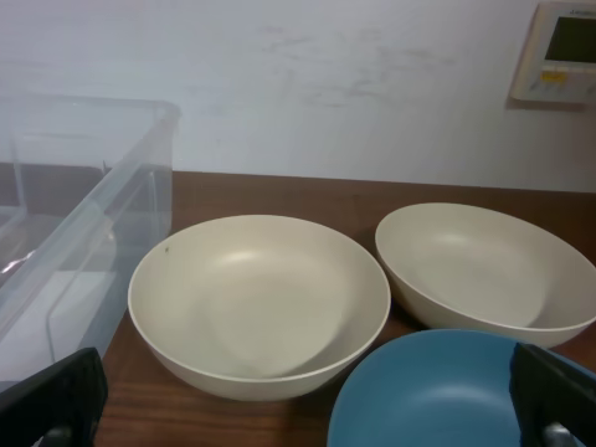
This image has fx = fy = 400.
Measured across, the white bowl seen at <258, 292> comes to 18.7 cm.
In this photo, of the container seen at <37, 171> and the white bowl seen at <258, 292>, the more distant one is the container.
